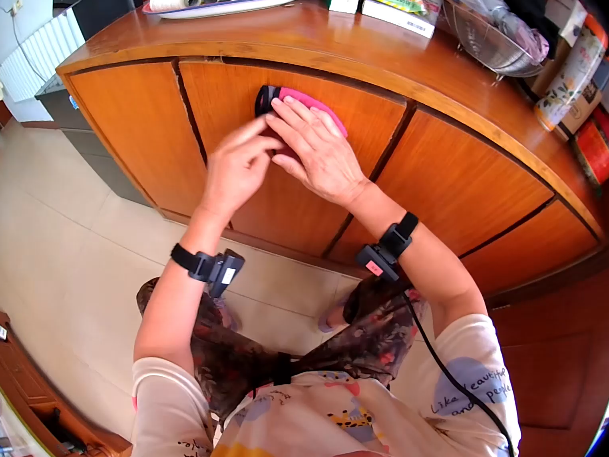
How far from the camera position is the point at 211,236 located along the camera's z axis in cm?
29.1

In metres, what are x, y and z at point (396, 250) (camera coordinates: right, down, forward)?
(0.122, 0.028, 0.309)

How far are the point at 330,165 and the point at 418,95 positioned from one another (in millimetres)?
144

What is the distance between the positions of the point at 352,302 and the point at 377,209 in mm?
423

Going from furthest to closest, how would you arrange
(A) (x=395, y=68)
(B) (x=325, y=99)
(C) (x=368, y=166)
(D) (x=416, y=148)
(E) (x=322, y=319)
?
(E) (x=322, y=319) > (C) (x=368, y=166) > (D) (x=416, y=148) > (B) (x=325, y=99) > (A) (x=395, y=68)

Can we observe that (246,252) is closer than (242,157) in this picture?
No

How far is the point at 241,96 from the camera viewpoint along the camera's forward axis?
12.11 inches

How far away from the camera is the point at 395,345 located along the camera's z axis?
47.4 centimetres

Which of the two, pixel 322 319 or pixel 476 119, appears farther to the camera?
pixel 322 319

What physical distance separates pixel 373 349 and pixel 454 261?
305mm

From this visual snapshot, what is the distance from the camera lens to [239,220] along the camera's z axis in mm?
758

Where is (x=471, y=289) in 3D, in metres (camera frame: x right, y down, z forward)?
(0.223, 0.078, 0.263)

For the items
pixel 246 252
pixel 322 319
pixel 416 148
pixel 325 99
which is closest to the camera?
pixel 325 99

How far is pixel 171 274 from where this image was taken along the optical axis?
10.43 inches

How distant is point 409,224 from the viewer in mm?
301

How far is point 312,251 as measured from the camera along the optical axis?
31.06 inches

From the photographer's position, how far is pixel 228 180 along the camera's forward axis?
0.898 feet

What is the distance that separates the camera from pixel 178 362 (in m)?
0.249

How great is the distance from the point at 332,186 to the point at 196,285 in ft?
0.710

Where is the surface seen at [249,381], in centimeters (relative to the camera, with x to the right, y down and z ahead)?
(-10.5, 31.2, 42.1)

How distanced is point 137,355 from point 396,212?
1.272 feet

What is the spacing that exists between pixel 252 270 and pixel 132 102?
78.3 centimetres
